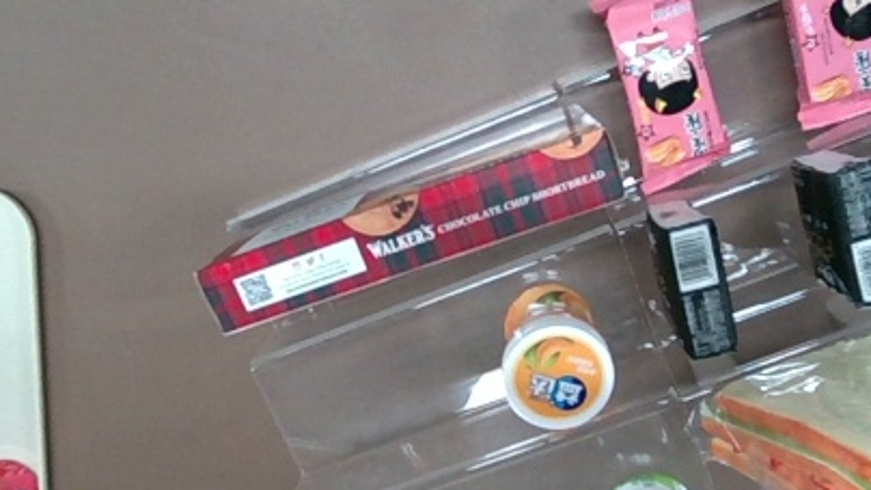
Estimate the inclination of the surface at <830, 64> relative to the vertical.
~84 degrees

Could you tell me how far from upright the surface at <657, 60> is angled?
~89 degrees

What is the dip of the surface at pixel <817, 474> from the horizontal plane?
~67 degrees

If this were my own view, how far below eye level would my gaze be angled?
~77 degrees

